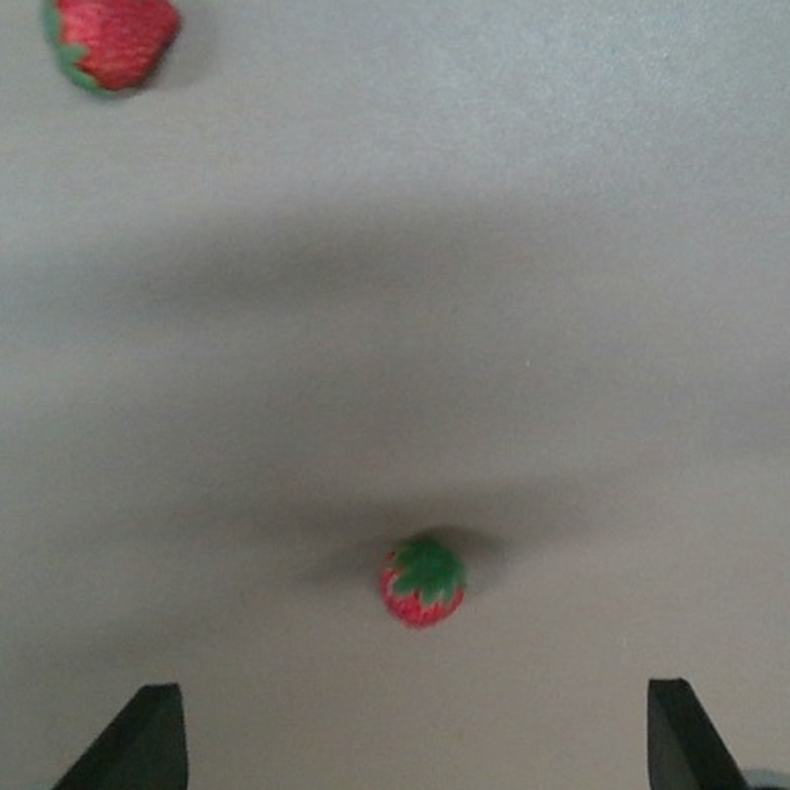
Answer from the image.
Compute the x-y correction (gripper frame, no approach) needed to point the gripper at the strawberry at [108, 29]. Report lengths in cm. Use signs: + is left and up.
[+9.0, +15.9]
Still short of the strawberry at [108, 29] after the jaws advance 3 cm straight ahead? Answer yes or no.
Yes.
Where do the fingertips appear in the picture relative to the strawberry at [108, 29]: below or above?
Below.
